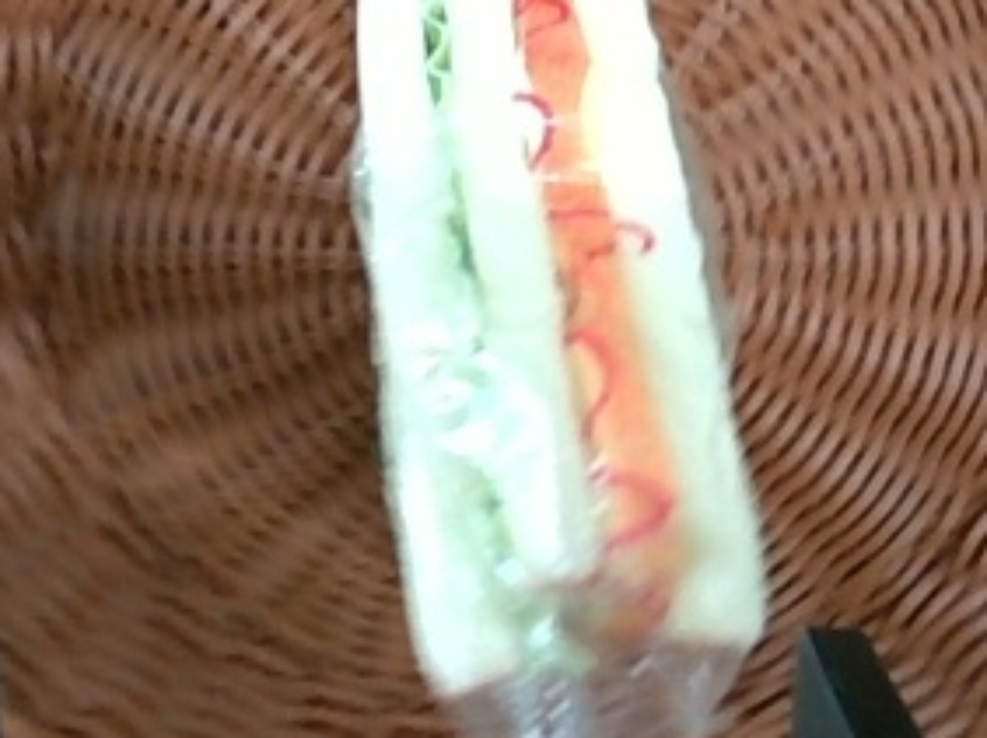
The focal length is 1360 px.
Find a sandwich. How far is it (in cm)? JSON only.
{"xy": [540, 306], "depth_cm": 19.7}
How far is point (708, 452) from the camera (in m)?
0.191
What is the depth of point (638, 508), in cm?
18.4
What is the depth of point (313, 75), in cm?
27.9
